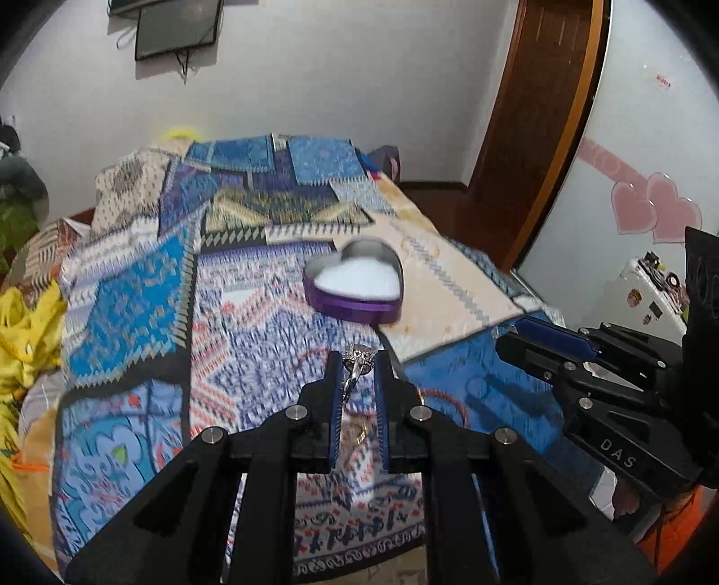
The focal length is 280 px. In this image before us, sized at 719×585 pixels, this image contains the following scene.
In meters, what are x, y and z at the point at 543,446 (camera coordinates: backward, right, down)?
(-0.157, 0.146, 0.124)

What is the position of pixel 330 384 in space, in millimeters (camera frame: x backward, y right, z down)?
(-95, -11, 34)

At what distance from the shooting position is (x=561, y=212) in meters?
0.922

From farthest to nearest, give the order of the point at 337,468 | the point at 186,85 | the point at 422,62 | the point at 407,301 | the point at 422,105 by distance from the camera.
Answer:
the point at 422,105, the point at 422,62, the point at 186,85, the point at 407,301, the point at 337,468

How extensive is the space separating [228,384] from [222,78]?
4.590ft

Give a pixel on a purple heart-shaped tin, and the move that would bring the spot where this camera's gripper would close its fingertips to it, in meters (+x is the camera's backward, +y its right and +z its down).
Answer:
(354,283), offset (-0.136, -0.005, -0.041)

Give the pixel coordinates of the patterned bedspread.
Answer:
[134,315]

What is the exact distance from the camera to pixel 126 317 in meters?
0.226

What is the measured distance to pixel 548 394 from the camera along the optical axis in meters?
0.191

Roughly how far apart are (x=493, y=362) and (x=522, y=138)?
1.967m

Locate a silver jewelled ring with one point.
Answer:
[357, 359]

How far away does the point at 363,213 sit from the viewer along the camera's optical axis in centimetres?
41.4

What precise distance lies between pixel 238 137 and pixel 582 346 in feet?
4.997

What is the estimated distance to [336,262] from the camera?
0.290 meters

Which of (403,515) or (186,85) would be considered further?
(186,85)

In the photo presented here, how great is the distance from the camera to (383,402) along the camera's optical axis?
0.289 ft

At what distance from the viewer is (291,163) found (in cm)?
68.1

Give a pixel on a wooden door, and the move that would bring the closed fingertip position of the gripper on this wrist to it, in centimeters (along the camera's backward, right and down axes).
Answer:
(544, 112), offset (-110.1, 121.7, -120.7)

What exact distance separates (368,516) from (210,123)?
1.518 metres

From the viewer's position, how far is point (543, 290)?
110.3 centimetres

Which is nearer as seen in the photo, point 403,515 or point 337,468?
point 403,515
